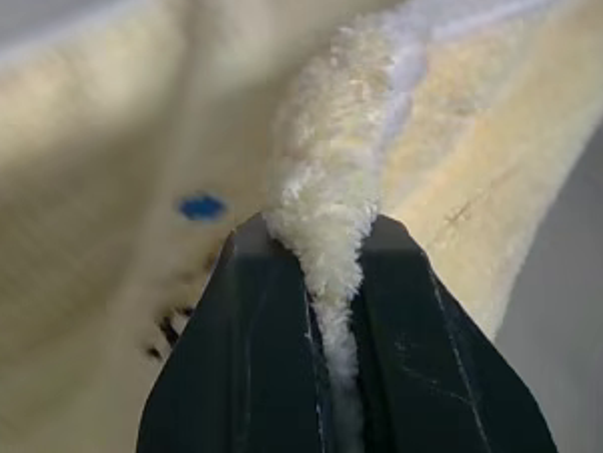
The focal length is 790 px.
Estimate the camera's range to the spot at (121, 97). Answer in cm.
~20.7 cm
Could you estimate how far the spot at (275, 241) is from the camera? Answer in cm.
~7.8 cm
From the camera's point of view, is the spot at (345, 421) more than 3 cm away? Answer yes or no.
yes
